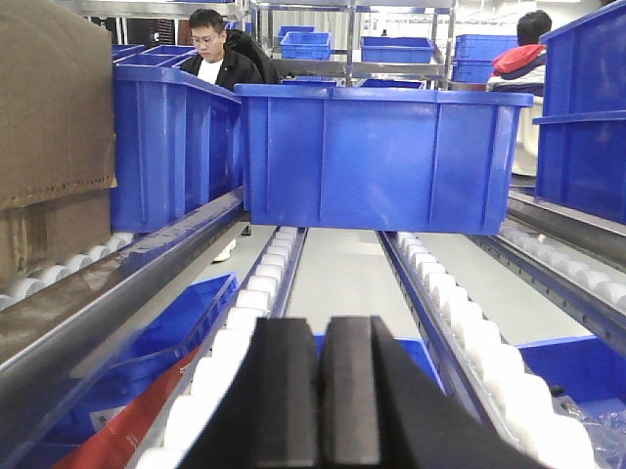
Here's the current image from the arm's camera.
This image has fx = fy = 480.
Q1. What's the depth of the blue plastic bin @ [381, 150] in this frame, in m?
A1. 0.602 meters

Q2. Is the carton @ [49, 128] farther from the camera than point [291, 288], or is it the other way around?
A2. point [291, 288]

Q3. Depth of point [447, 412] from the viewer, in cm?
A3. 7.7 centimeters

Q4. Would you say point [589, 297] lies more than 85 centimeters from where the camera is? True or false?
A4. false

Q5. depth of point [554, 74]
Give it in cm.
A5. 83.9 centimeters

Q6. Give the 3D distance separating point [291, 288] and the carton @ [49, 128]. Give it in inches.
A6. 10.6 inches

